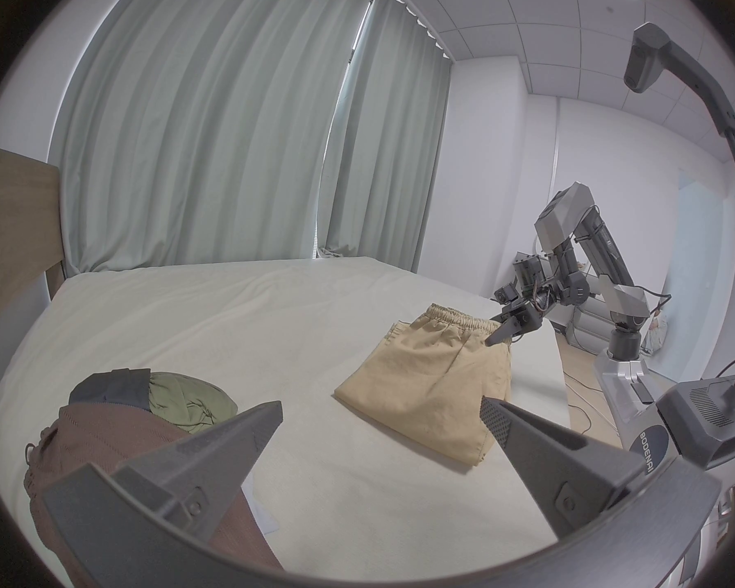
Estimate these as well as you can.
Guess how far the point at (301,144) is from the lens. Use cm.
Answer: Approximately 108.1 centimetres.
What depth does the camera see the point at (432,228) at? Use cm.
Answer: Maybe 220.7 centimetres.
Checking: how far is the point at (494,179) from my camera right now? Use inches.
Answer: The depth is 68.6 inches.
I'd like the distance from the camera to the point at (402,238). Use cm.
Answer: The point at (402,238) sits about 208.2 centimetres away.
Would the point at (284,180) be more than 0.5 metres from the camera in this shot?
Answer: Yep.
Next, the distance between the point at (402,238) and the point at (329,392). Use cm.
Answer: Best guess: 193.1 centimetres.
